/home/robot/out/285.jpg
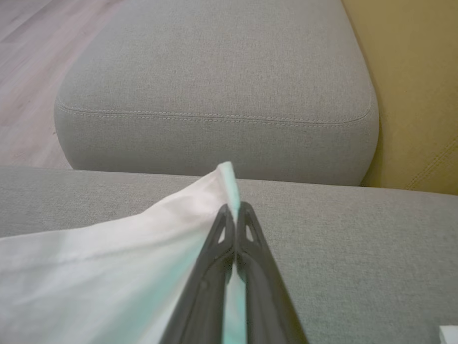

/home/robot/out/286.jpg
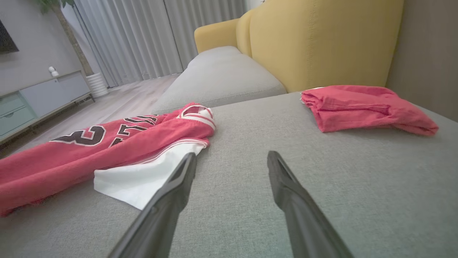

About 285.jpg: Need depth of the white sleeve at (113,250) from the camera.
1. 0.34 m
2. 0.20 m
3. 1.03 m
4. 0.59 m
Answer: 2.
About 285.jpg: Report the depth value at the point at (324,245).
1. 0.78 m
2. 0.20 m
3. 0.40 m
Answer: 2.
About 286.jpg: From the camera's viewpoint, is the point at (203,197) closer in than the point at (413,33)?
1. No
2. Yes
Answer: 2.
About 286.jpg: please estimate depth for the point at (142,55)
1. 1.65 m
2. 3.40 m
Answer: 2.
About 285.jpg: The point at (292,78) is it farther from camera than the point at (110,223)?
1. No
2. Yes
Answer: 2.
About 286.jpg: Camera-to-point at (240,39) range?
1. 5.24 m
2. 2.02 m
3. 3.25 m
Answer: 2.
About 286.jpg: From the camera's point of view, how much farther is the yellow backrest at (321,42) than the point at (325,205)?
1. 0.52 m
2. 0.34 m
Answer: 2.
